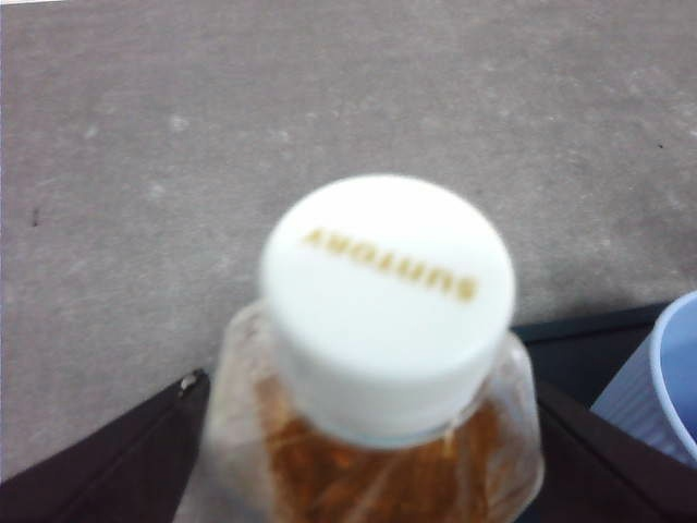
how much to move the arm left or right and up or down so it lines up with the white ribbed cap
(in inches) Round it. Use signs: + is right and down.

+0, -2

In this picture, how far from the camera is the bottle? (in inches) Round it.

2

